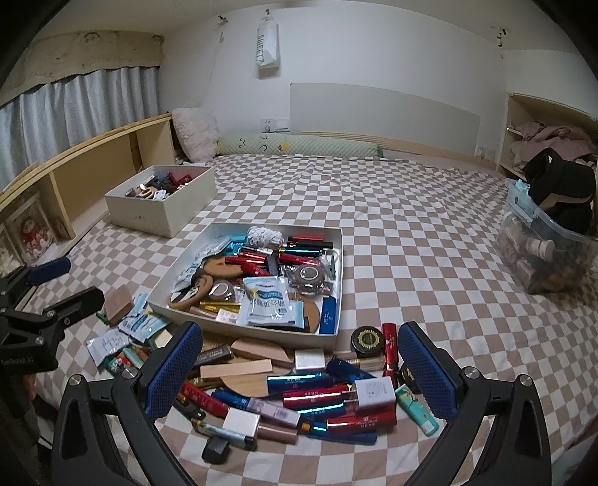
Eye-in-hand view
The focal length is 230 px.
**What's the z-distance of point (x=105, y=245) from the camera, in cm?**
50.2

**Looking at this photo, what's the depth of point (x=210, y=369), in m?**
0.263

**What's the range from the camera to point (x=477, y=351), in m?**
0.271

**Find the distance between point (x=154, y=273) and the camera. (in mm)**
443

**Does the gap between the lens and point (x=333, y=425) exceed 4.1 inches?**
Yes

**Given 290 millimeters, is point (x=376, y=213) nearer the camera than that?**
No

